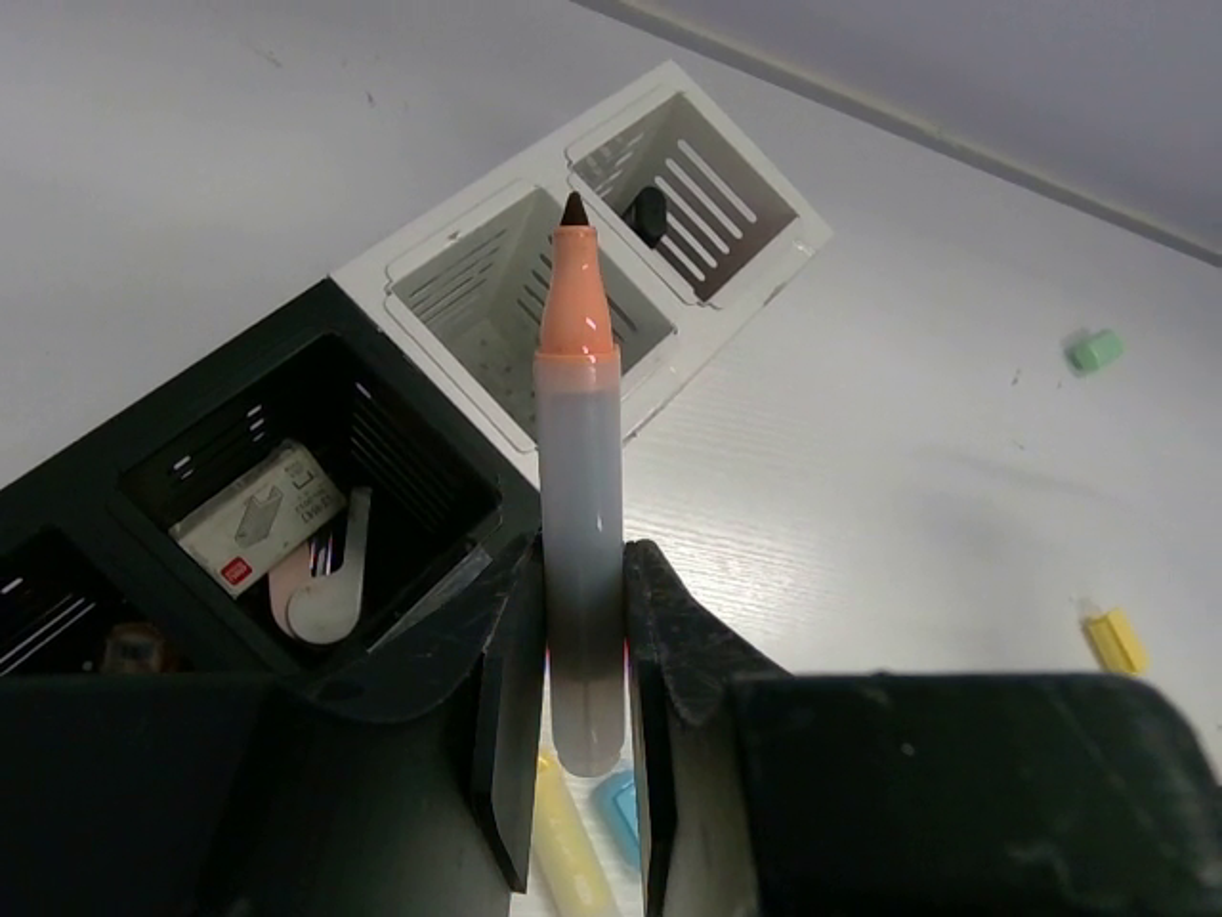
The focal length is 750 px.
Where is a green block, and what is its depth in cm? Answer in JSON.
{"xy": [1100, 348], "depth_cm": 55.4}
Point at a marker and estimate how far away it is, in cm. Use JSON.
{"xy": [579, 354], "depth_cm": 11.6}
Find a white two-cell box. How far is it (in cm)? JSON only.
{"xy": [455, 285], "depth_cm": 29.6}
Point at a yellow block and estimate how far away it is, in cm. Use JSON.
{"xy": [1117, 648], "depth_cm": 46.6}
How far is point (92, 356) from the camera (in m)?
0.32
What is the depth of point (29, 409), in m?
0.31
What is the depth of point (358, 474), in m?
0.30
